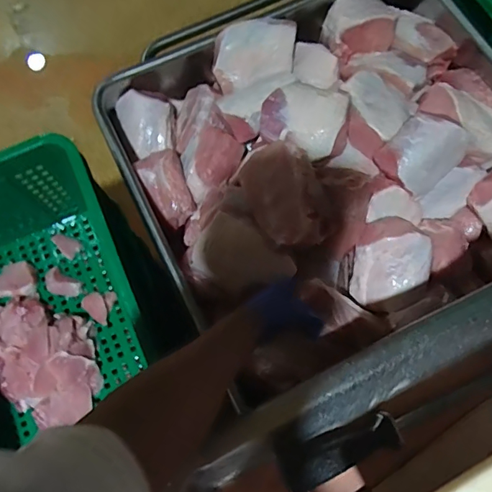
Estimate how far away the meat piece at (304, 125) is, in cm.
72.1
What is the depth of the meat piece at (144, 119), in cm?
81.2
